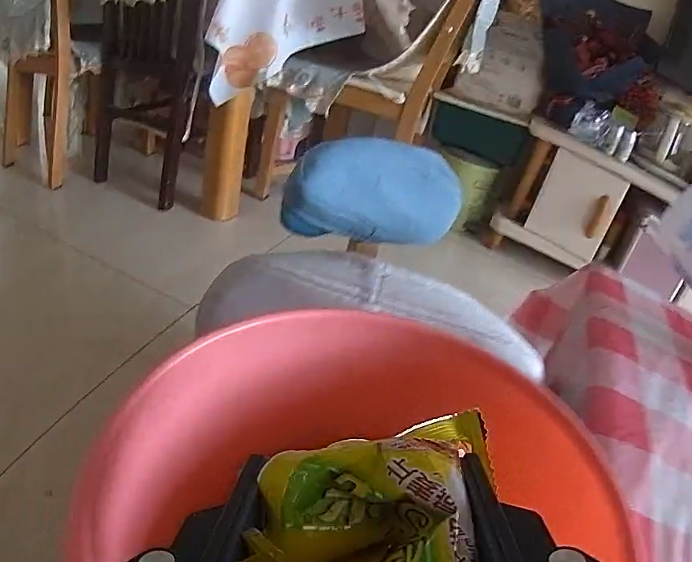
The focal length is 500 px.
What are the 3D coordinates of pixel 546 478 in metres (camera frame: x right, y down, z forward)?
(0.096, 0.092, 0.208)

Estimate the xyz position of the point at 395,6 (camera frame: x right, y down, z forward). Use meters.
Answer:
(0.105, -0.649, 1.031)

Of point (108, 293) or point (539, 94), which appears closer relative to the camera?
point (108, 293)

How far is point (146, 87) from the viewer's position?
136.9 cm

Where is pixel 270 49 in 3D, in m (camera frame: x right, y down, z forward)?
(-0.183, -0.559, 1.090)

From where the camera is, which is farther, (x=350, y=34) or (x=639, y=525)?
(x=350, y=34)

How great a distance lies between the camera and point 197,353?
7.61 inches

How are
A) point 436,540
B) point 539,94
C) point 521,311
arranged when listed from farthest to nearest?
point 539,94
point 521,311
point 436,540

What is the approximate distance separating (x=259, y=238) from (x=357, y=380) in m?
1.113

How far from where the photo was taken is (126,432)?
0.158m

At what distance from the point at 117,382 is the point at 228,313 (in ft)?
1.998

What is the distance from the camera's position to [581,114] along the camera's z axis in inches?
49.36

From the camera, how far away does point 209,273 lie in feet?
3.778

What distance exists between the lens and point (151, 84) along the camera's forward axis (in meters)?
1.357

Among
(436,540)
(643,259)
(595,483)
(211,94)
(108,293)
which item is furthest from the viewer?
(643,259)

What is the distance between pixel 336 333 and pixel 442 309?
0.125 meters

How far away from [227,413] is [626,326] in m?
0.378

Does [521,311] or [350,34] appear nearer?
[521,311]

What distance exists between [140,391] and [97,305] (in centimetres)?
93.9

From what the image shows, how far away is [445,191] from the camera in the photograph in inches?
26.05

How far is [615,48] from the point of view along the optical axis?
121.7 cm

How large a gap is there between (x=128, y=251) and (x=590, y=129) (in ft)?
4.219

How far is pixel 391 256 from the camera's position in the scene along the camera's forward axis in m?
1.386
